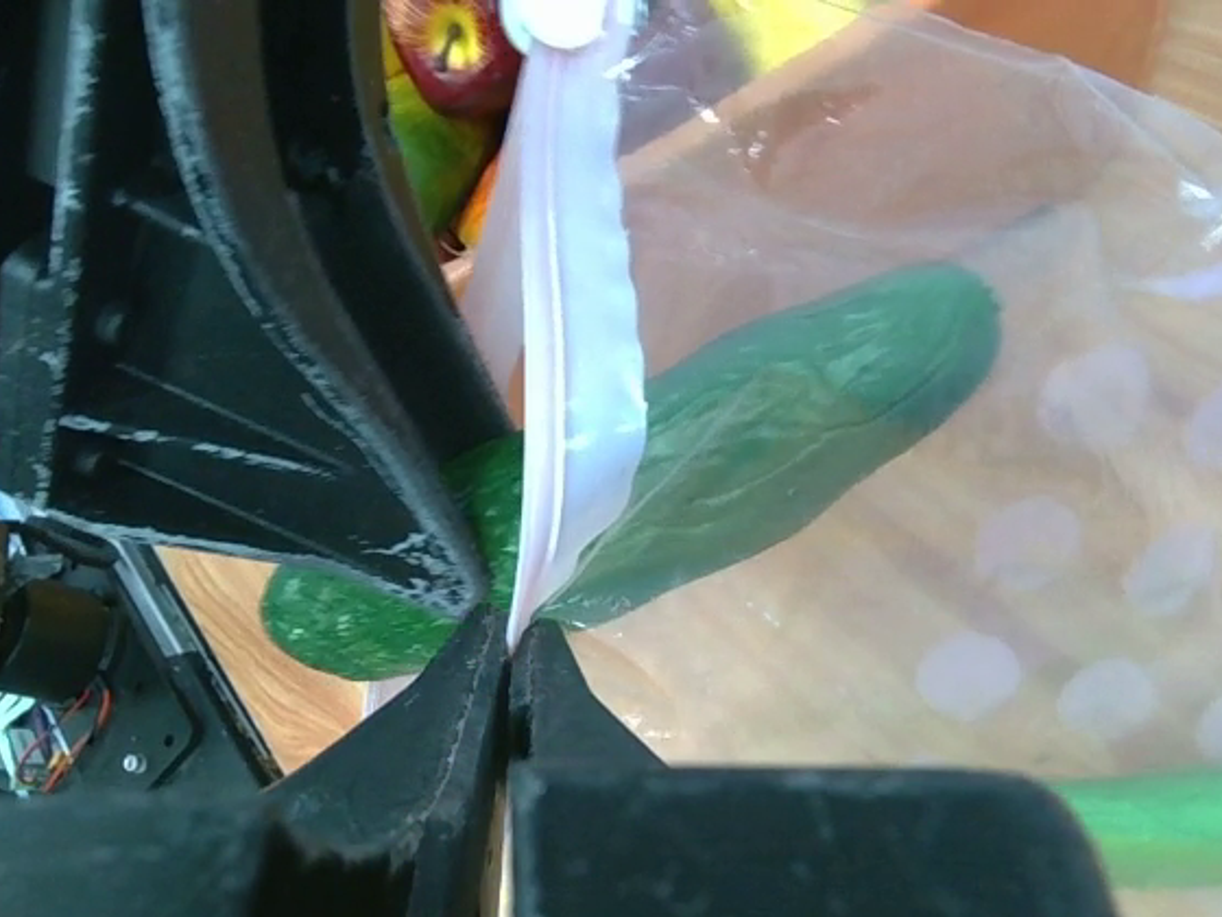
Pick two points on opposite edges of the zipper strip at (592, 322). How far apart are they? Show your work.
Actual size ≈ 1.6 cm
Endpoints: (522, 323), (637, 322)
Apparent size = √((637 - 522)² + (323 - 322)²) = 115 px
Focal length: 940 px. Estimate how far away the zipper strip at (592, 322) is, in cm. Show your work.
Distance = focal length · actual size / apparent size = 940 · 1.6 / 115 = 13.1 cm
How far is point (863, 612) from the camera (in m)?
0.356
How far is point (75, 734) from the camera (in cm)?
50.1
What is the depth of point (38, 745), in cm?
51.6
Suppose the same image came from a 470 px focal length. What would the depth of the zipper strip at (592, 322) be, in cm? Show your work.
Distance = focal length · actual size / apparent size = 470 · 1.6 / 115 = 6.5 cm
